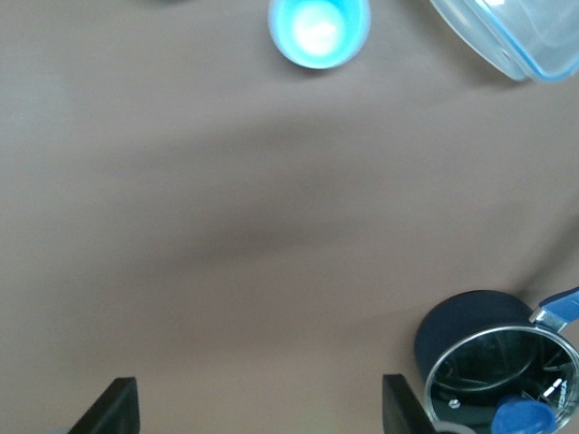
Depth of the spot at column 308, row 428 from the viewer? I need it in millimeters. Around 594 millimeters.
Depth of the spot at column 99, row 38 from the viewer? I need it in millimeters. Around 436 millimeters.
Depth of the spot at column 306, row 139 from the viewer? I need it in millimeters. Around 457 millimeters.
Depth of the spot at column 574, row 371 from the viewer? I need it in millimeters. Around 431 millimeters.
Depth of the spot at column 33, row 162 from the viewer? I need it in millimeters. Around 486 millimeters.
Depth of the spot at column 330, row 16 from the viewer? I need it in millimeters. Around 410 millimeters.
